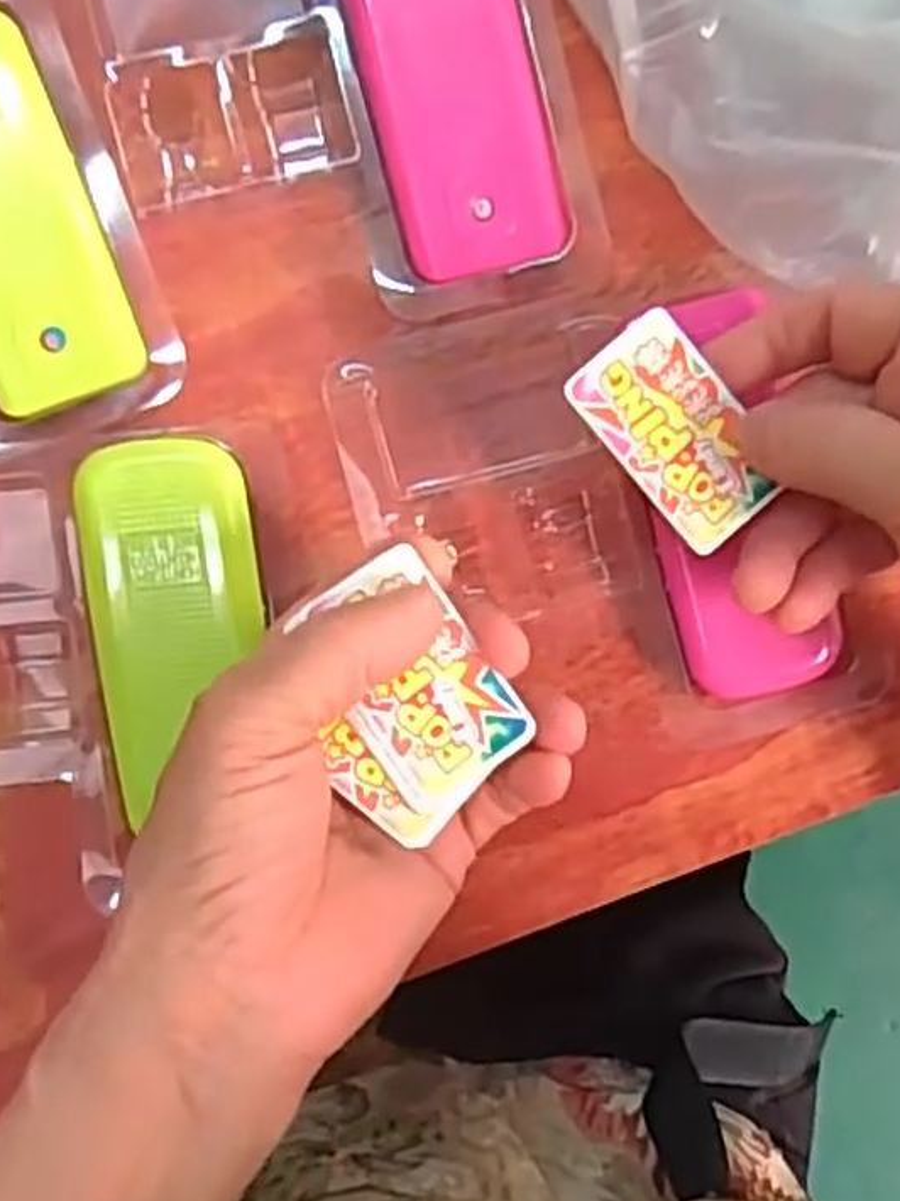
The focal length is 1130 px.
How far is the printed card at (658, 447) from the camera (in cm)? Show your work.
Edges: (607, 343), (752, 519)
Physical size ≈ 5.4 cm
Size in pixels = √((752 − 607)² + (519 − 343)²) = 228 px
Depth = focal length × physical size ÷ size in pixels = 1130 × 5.4 ÷ 228 = 26.8 cm
